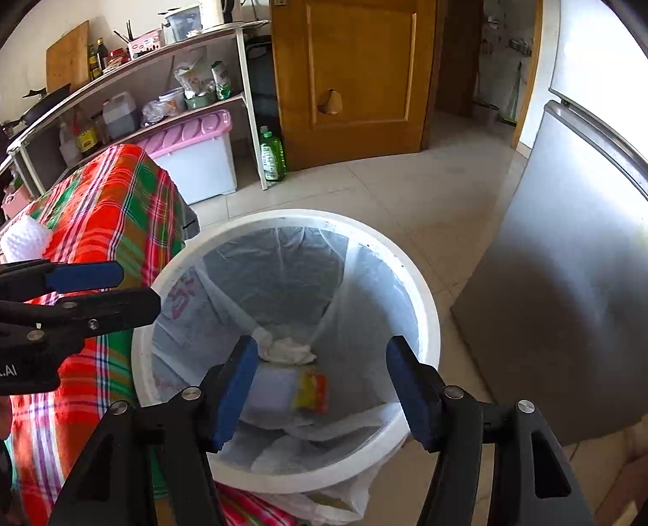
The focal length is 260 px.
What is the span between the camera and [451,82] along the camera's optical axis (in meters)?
1.83

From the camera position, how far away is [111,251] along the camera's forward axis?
201 mm

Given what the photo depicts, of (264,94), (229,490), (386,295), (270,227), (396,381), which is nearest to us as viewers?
(396,381)

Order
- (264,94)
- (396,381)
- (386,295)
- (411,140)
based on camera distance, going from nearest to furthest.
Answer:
(396,381)
(386,295)
(264,94)
(411,140)

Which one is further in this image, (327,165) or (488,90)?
(488,90)

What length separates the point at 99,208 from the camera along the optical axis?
0.22 meters

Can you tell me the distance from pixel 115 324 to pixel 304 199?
1.01 meters

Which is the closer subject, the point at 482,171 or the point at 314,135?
the point at 314,135

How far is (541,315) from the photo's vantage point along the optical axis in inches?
13.72

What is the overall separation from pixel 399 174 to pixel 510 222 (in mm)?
871

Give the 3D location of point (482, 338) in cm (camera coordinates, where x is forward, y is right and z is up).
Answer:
(53.1, 38.3, -17.6)

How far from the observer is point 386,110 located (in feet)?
3.63

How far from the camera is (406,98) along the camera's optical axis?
1083 mm

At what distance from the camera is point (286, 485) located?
0.11 metres

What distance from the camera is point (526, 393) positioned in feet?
1.25

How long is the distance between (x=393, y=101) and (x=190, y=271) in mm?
1260

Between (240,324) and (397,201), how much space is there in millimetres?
914

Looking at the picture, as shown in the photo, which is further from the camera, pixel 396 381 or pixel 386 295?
pixel 386 295

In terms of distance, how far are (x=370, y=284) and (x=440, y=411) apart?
184mm

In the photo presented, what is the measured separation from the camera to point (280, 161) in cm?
108.9

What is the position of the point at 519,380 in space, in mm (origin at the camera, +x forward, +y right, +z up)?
(410, 426, -247)

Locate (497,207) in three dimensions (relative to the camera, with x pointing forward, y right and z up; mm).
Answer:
(1068, 854, 285)

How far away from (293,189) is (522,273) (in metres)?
0.94
